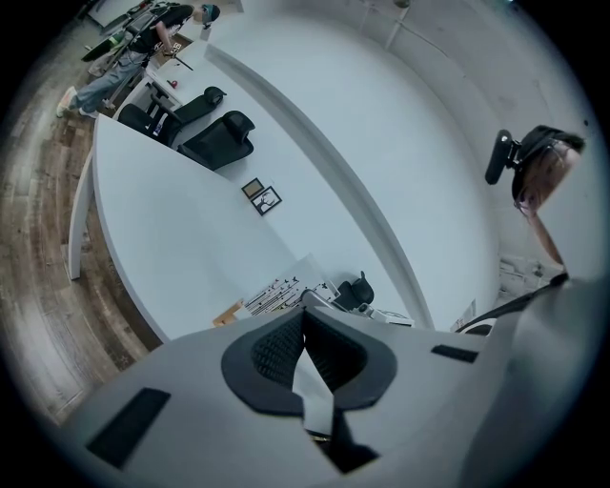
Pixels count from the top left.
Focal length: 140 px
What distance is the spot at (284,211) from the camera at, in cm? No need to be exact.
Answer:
Estimated at 104 cm.
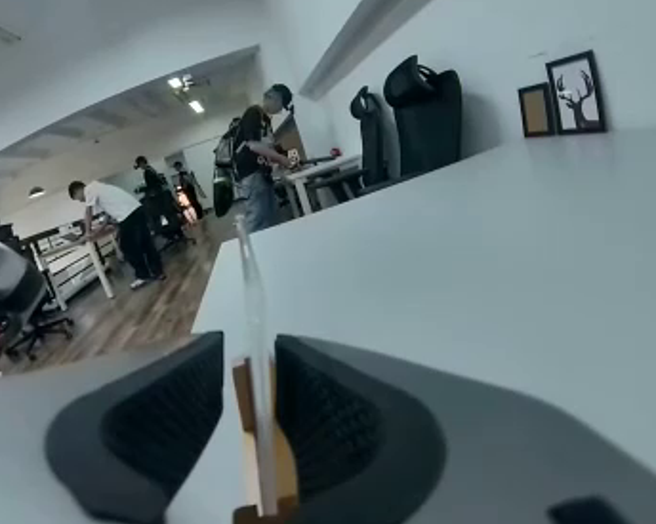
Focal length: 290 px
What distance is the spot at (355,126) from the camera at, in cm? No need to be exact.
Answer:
Estimated at 196 cm.
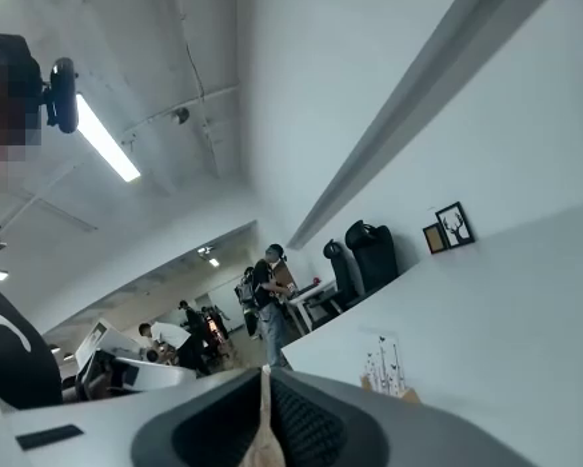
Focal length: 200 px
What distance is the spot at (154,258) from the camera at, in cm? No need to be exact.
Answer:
Estimated at 270 cm.
